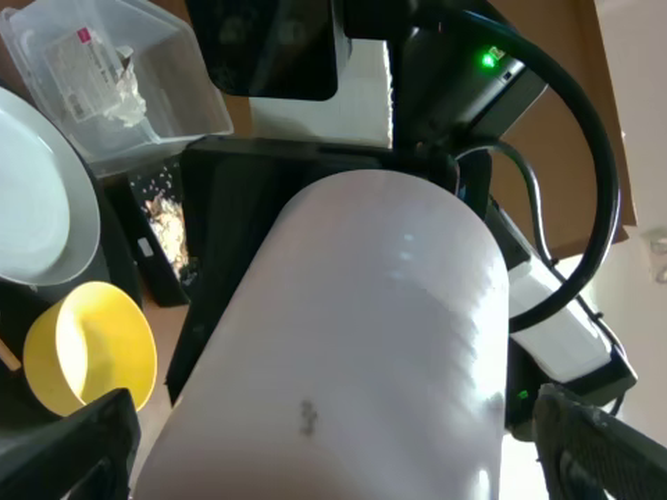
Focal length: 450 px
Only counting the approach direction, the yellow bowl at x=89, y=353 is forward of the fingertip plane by 263 mm.
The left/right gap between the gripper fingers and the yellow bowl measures 233 mm left.
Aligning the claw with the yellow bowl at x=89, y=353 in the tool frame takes 233 mm left and 199 mm down.
